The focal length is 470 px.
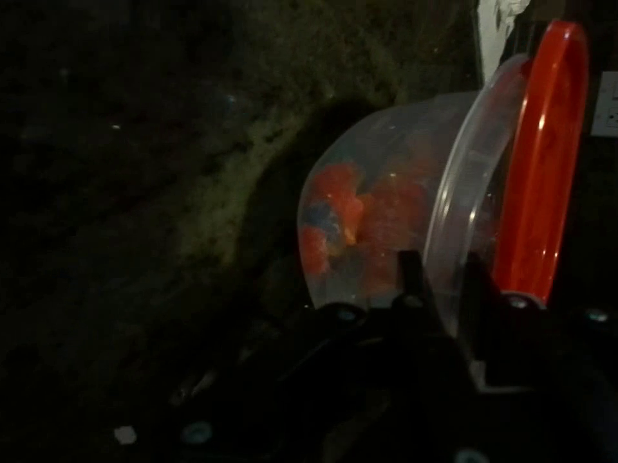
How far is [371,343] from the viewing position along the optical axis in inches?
4.68

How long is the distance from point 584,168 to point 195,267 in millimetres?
813

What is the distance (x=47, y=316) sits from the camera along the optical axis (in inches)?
6.72

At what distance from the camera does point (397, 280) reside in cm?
15.7

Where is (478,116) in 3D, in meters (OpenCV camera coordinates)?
(0.057, -0.039, 0.154)

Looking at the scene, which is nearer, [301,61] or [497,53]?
[301,61]

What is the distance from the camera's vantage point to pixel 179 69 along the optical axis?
7.75 inches

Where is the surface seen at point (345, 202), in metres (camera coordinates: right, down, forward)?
(0.015, -0.012, 0.194)

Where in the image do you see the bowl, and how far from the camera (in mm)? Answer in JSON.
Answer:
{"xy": [384, 193], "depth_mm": 179}

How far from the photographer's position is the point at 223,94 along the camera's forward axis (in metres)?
0.220

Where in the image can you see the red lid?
(541, 161)

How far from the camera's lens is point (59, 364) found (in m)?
0.178

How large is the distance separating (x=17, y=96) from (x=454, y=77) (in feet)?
1.501

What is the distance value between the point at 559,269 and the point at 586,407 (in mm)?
882

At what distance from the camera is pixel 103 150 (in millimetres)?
176

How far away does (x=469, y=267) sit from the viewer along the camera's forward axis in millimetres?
150

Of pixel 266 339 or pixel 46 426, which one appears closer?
pixel 46 426

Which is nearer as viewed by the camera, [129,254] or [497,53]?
[129,254]

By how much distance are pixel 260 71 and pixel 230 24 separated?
28 mm
